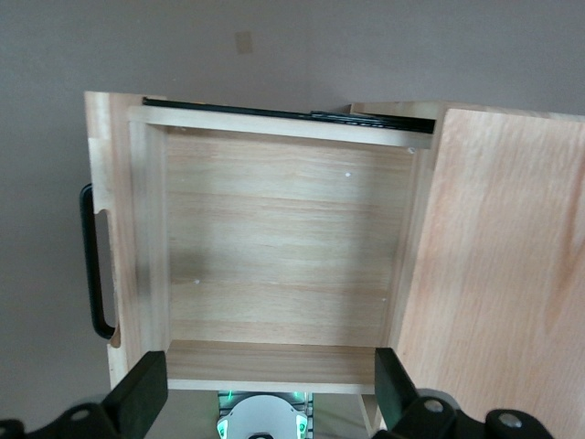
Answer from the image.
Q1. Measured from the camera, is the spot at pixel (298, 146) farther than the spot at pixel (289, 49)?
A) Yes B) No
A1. B

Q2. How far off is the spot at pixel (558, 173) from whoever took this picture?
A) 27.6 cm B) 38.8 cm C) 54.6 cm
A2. A

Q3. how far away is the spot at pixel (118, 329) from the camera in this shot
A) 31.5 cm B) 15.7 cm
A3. A

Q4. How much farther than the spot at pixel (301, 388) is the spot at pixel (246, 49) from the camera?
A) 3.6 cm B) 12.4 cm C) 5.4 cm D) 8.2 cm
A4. B

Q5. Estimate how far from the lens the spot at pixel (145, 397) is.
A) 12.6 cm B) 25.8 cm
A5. A

